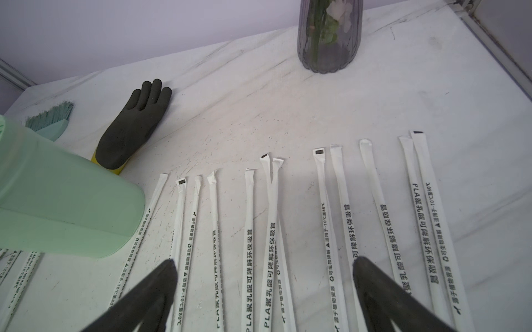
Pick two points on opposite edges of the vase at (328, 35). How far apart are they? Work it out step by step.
Physical span ≈ 9.8 cm
Endpoints: (298, 34), (360, 37)
Span in the image = √((360 − 298)² + (37 − 34)²) = 62 px
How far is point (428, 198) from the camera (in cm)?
20.1
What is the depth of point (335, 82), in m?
0.31
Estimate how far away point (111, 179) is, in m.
0.24
